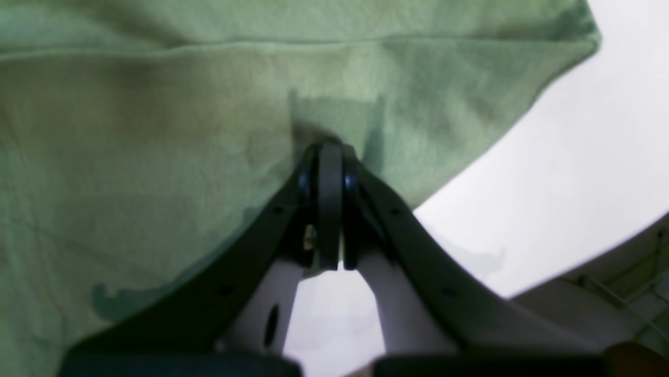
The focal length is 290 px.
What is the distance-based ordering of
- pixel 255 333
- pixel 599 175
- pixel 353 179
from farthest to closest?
pixel 599 175 → pixel 353 179 → pixel 255 333

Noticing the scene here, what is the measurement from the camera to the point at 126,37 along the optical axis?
8.9cm

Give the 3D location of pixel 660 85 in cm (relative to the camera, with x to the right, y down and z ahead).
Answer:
(15.2, -4.9, 13.1)

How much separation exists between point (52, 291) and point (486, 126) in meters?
0.193

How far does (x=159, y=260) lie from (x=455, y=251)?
0.450ft

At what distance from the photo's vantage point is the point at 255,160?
0.113 meters

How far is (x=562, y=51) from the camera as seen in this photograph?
11.6 centimetres

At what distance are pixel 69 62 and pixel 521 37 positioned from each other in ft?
0.523

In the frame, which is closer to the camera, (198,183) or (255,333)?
(255,333)

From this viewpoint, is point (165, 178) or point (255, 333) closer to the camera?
point (255, 333)

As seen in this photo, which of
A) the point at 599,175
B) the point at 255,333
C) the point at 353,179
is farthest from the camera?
the point at 599,175

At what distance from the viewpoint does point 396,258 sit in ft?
0.218

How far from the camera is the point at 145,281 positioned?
0.401 feet

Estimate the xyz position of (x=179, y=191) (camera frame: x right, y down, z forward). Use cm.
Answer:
(-6.0, 0.1, 11.1)

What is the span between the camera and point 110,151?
0.100m

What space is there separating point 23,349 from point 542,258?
10.06 inches

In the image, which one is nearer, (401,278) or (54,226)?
(401,278)

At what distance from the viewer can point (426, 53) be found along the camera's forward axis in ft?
0.359

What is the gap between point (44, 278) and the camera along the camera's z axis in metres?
0.113

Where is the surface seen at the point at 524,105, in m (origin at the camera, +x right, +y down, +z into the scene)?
(0.081, -0.036, 0.122)

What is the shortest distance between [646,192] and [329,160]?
0.186 m

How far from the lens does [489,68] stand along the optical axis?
11.5 cm

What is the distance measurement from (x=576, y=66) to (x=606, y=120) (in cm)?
3.4
